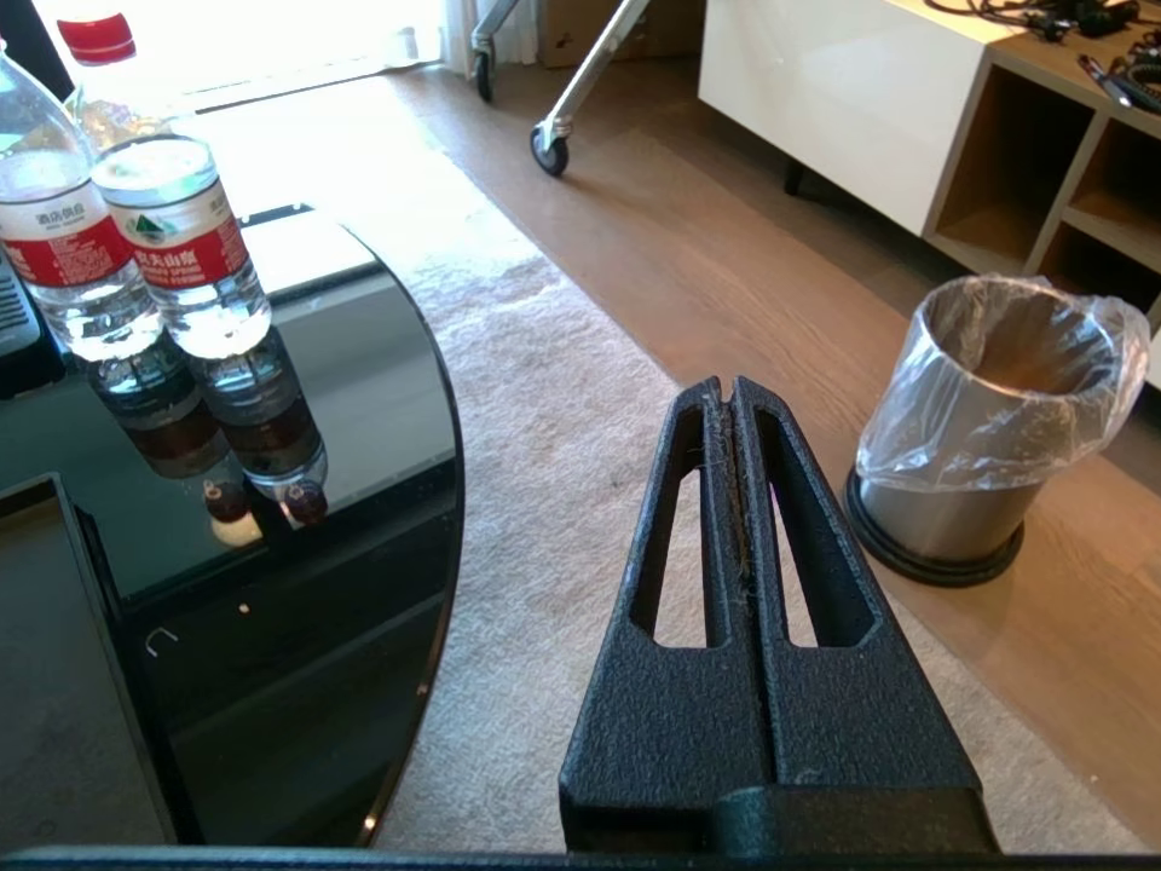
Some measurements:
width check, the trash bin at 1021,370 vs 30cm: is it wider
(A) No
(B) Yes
A

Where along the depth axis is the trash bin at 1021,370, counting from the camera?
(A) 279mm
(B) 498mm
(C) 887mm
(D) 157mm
C

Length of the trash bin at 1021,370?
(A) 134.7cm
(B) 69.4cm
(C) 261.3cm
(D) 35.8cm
D

